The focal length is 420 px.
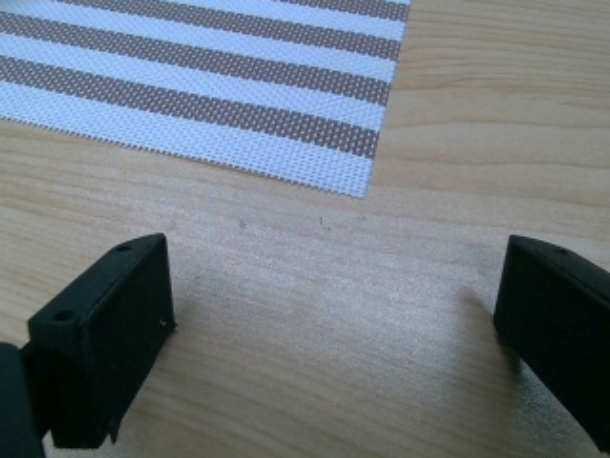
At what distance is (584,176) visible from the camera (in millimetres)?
125

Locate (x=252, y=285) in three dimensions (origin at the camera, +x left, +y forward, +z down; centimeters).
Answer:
(1.4, 10.7, 1.4)

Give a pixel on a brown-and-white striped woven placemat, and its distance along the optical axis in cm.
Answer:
(180, 86), 14.0 cm

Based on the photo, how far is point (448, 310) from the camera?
0.341 ft

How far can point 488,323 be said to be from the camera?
103 millimetres

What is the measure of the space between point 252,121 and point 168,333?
0.070m

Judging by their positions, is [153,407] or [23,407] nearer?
[23,407]

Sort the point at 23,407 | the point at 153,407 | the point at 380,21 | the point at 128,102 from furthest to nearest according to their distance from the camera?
the point at 380,21, the point at 128,102, the point at 153,407, the point at 23,407

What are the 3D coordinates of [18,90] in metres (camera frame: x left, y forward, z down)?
(0.098, 0.139, -0.047)

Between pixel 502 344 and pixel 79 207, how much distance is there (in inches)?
4.67

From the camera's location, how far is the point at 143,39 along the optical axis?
15.2 centimetres

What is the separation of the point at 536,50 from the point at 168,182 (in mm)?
138

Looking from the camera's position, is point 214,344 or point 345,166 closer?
point 214,344

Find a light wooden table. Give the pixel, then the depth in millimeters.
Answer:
(313, 334), 100 millimeters

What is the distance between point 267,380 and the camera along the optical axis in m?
0.095

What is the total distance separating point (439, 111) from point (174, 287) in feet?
0.325

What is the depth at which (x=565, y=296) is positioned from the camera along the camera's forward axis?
0.069 m

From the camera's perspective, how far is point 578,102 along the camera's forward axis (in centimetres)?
14.0

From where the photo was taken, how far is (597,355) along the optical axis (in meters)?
0.063
